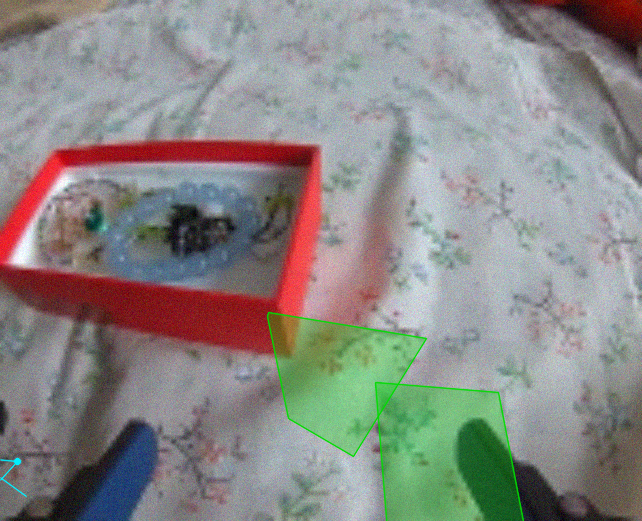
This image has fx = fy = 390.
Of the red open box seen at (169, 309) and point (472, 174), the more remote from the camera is point (472, 174).
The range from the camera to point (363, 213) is 24.7 centimeters.
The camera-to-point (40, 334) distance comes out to 19.9 centimeters.
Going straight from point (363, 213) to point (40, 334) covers 22.2 centimeters.
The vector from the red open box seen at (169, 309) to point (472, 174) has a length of 22.6 centimeters.
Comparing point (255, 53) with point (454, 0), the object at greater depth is point (454, 0).
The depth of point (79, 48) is 40.2 centimeters.
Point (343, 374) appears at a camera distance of 18.2 centimeters.
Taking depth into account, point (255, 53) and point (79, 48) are 25.8 centimeters apart.
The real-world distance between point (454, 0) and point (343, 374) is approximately 55.4 centimeters.
